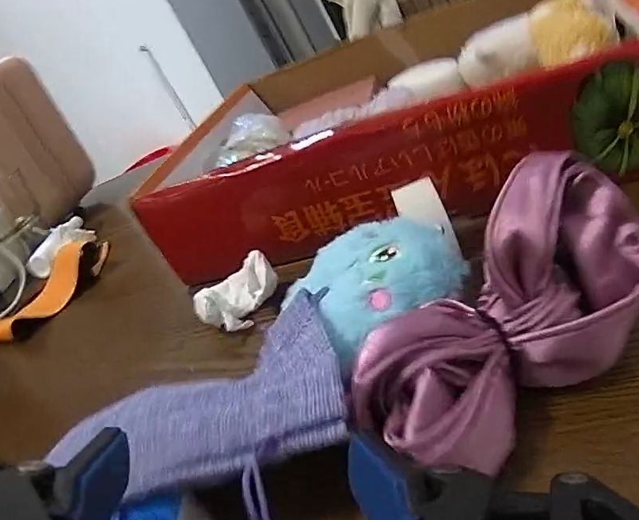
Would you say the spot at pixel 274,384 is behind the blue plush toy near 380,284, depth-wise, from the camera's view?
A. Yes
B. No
B. No
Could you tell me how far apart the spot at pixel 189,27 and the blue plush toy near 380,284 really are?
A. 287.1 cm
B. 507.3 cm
A. 287.1 cm
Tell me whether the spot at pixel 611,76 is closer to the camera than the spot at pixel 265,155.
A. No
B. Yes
B. Yes
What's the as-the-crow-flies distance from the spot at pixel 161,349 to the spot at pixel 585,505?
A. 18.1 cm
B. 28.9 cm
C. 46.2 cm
B. 28.9 cm
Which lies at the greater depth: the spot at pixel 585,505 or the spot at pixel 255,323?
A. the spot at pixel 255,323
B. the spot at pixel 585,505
A. the spot at pixel 255,323
